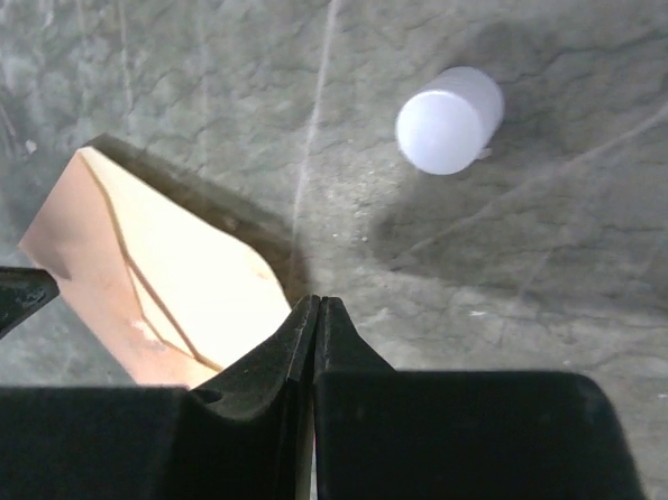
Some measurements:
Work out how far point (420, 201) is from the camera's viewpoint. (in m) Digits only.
0.141

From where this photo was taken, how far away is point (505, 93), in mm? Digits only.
115

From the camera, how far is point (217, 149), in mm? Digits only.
168

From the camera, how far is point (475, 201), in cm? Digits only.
13.3

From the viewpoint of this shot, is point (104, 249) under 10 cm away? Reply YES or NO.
NO.

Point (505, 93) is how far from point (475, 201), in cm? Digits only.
3.0

